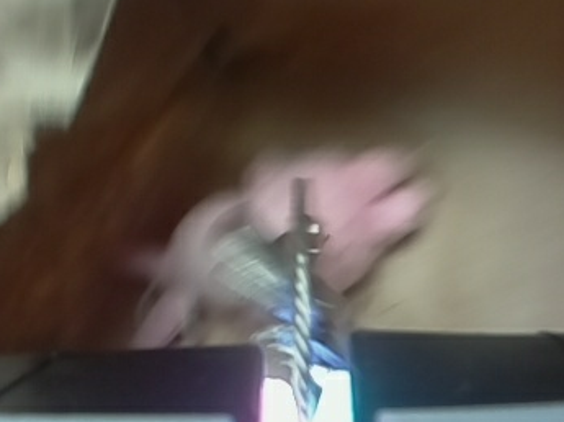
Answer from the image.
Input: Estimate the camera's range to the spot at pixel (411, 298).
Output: Approximately 0.183 meters.
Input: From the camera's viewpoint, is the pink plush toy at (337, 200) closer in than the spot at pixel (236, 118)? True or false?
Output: True.
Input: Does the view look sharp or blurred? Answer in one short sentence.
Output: The view looks blurred.
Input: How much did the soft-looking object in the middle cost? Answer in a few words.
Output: Can't tell from the photo.
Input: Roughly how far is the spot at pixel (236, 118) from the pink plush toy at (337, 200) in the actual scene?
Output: Approximately 0.070 meters.
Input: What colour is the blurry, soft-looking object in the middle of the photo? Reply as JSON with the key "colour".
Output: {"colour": "pink"}
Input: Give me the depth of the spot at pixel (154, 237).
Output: Approximately 0.201 meters.
